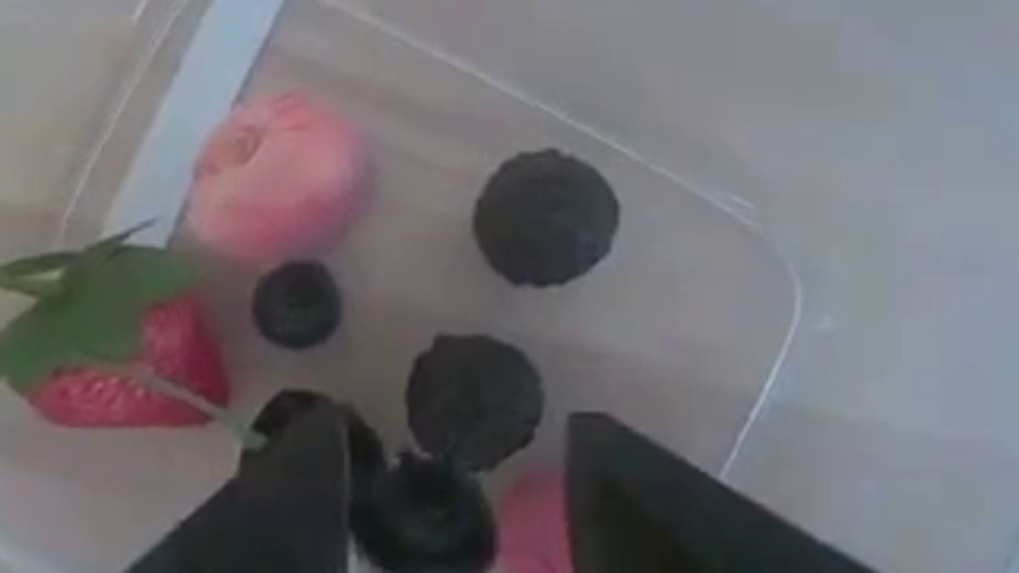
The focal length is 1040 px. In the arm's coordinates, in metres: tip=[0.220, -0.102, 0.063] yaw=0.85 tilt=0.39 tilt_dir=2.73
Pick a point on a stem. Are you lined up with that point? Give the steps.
Stem: pixel (134, 371)
Going straight down, the gripper lands at: (495, 407)
Error right in the picture ≈ -0.053 m
Error up in the picture ≈ 0.006 m
Picture right, in the arm's axes = (cos(yaw), sin(yaw)) = (cos(0.85), sin(0.85)) = (0.660, 0.751)
Picture up, in the arm's axes = (-sin(yaw), cos(yaw)) = (-0.751, 0.660)
Move = error right × picture right + error up × picture up = -0.053 × (0.660, 0.751) + 0.006 × (-0.751, 0.660) = (-0.039, -0.036) m
New position = tip + move = (0.220, -0.102) + (-0.039, -0.036) = (0.181, -0.138) m
Length of the move = √((-0.039)² + (-0.036)²) = 0.053 m
Lined up (within 0.02 m)? 0.053 ≥ 0.02, so no
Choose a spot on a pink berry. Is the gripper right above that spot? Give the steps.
Pink berry: pixel (280, 172)
Going straight down, the gripper lands at: (495, 407)
Error right in the picture ≈ -0.032 m
Error up in the picture ≈ 0.036 m
Picture right, in the arm's axes = (cos(yaw), sin(yaw)) = (cos(0.85), sin(0.85)) = (0.660, 0.751)
Picture up, in the arm's axes = (-sin(yaw), cos(yaw)) = (-0.751, 0.660)
Move = error right × picture right + error up × picture up = -0.032 × (0.660, 0.751) + 0.036 × (-0.751, 0.660) = (-0.048, 0.000) m
New position = tip + move = (0.220, -0.102) + (-0.048, 0.000) = (0.172, -0.102) m
Length of the move = √((-0.048)² + 0.000²) = 0.048 m
Lined up (within 0.02 m)? 0.048 ≥ 0.02, so no
